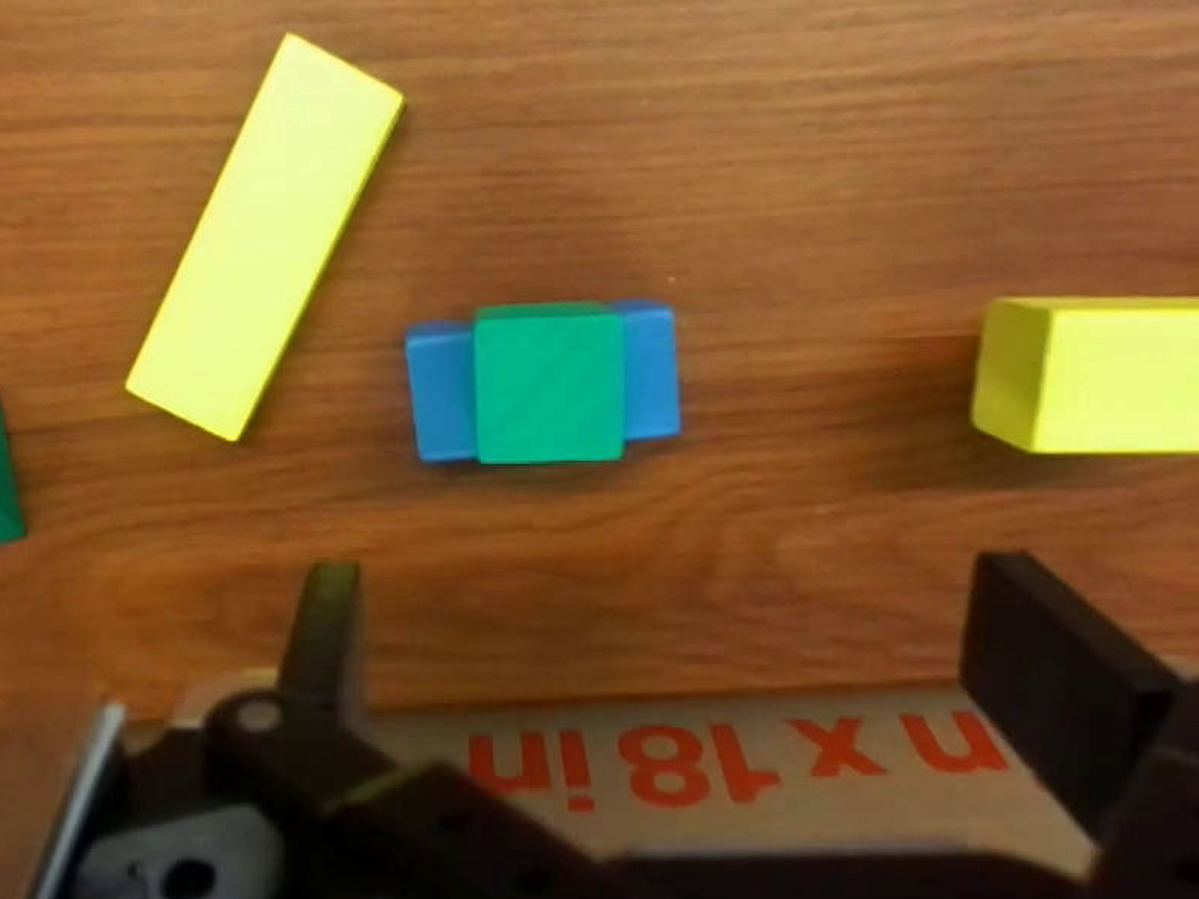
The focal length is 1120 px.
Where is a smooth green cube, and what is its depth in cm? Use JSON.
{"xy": [550, 384], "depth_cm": 22.4}
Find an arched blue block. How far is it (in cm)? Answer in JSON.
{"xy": [653, 370], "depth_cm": 24.9}
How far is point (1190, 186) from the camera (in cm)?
27.3
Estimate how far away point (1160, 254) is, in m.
0.277
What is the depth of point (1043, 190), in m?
0.272
